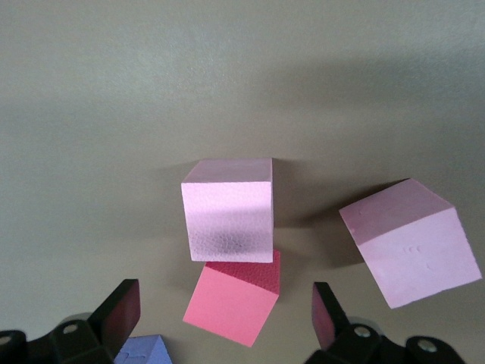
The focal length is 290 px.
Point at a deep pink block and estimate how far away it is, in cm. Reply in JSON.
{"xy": [235, 296], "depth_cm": 22.3}
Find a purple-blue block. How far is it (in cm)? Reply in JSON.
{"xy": [142, 349], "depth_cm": 31.1}
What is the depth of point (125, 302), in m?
0.133
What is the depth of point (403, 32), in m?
0.203
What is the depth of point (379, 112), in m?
0.222
